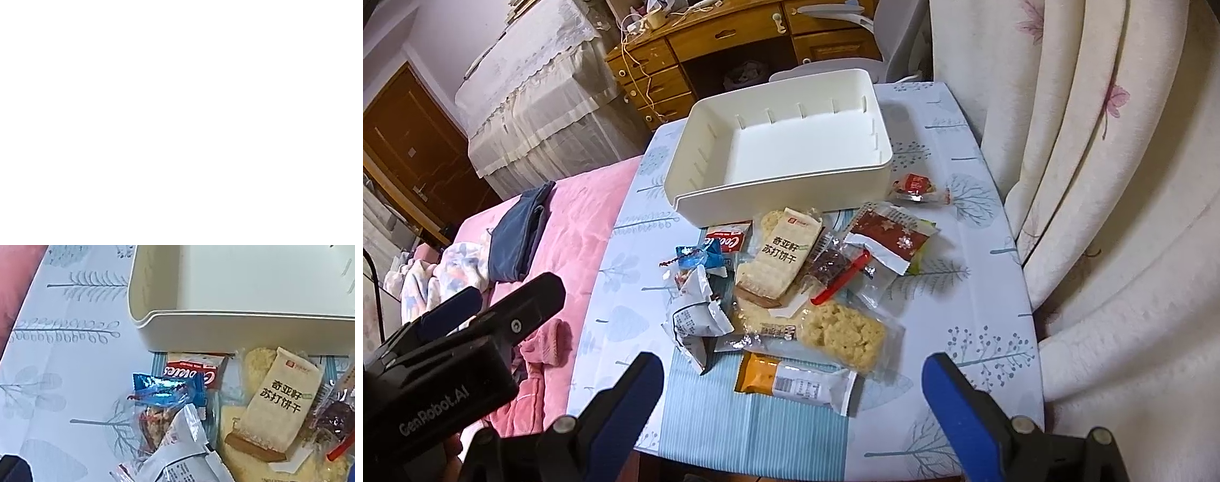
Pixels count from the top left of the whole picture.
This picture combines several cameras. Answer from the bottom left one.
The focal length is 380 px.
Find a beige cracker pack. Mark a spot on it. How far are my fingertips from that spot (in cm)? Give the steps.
Where the fingertips would meet: at (184, 452), depth ≈ 13.1 cm
Beige cracker pack: at (280, 407), depth ≈ 38.3 cm
Ahead = object depth - fingertip depth = 38.3 - 13.1 = 25.2 cm
Right of the fingertips ≈ 9.9 cm
Down from the fingertips ≈ 2.2 cm
Distance = √(ahead² + right² + down²) = √(25.2² + 9.9² + 2.2²) = 27.2 cm
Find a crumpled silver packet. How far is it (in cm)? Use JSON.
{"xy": [181, 472], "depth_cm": 32.3}
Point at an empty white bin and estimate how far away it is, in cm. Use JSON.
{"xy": [261, 281], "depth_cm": 54.2}
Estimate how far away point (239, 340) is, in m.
0.436
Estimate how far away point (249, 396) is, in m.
0.412
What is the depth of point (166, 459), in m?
0.328
